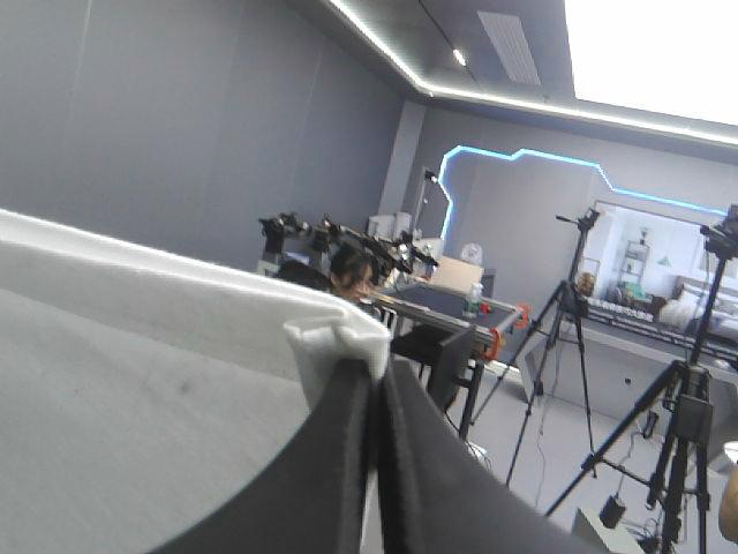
**Depth of the spot at (648, 144) from the viewer? Answer in metres.**
4.56 m.

**Estimate depth: the spot at (642, 203). Answer in metres.**
4.59 m.

**Which is the more faraway one, the spot at (198, 50) or the spot at (565, 356)?**
The spot at (565, 356).

**If I'm looking through this camera, how far away is the spot at (126, 22)? Answer in metres.**
2.62 m.

